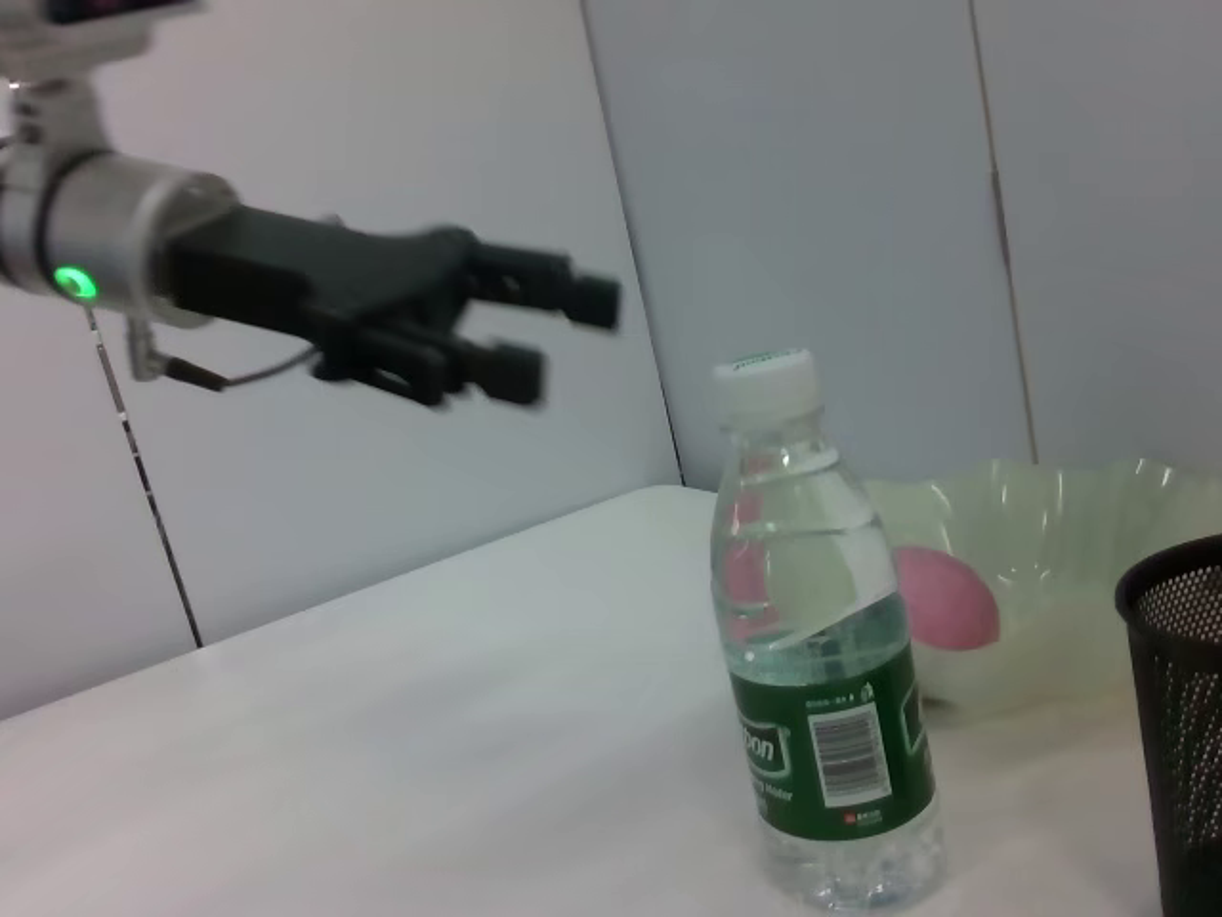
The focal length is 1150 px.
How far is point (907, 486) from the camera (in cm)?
60.8
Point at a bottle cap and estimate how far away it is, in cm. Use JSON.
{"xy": [766, 390], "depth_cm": 34.2}
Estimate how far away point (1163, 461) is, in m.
0.563
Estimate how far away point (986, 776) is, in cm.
42.9
